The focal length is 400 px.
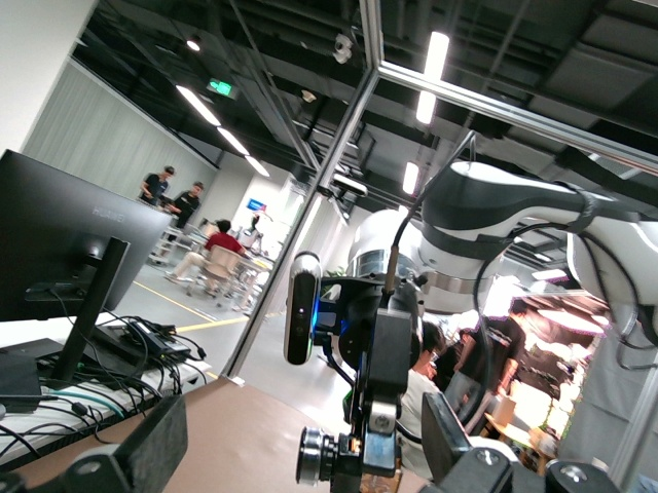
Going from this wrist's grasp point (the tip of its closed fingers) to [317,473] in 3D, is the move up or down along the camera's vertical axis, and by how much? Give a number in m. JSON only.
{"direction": "down", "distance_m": 0.093}

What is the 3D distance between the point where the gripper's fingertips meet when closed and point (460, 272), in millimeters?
365

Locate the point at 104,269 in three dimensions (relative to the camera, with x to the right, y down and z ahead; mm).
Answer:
(-502, 41, 872)

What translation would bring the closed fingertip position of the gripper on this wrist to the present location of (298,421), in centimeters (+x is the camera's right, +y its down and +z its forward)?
(-9.4, 46.7, 106.7)

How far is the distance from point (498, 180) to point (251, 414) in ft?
3.201

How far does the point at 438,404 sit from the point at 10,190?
2.558 feet

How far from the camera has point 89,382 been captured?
2.938 feet

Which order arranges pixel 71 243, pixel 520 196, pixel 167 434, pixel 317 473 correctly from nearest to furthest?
pixel 167 434
pixel 317 473
pixel 520 196
pixel 71 243

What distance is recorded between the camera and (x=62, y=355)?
0.850 m

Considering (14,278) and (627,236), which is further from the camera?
(14,278)

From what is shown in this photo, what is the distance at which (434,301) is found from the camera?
517 millimetres

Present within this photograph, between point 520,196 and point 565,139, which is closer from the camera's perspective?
point 520,196

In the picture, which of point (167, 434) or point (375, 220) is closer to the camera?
point (167, 434)

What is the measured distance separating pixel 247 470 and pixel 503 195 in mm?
766

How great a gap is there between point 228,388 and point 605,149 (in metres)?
1.387

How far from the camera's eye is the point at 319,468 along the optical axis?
0.903 ft

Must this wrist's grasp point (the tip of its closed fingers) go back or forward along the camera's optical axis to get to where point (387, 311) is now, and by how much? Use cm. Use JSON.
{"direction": "forward", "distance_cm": 15.7}

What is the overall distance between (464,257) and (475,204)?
0.070 meters

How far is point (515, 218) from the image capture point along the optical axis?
44.5 centimetres

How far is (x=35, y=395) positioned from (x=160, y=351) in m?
0.386

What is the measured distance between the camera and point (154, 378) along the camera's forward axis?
1.042 metres

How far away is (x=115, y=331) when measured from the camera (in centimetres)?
110.2

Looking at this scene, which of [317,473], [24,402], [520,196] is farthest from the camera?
[24,402]

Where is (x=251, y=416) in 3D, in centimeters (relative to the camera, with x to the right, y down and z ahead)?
(-22.8, 46.7, 111.9)

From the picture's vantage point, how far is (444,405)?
0.138 meters

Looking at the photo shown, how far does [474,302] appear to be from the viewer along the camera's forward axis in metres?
0.498

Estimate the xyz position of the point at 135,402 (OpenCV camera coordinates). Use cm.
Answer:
(-45.2, 34.7, 90.7)
